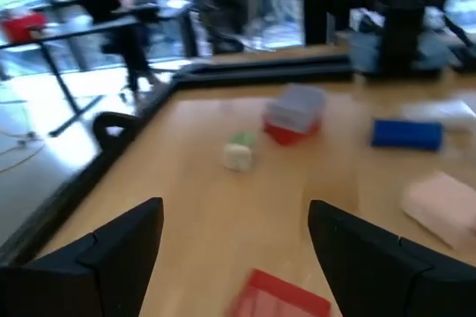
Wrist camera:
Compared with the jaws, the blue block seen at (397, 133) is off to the right.
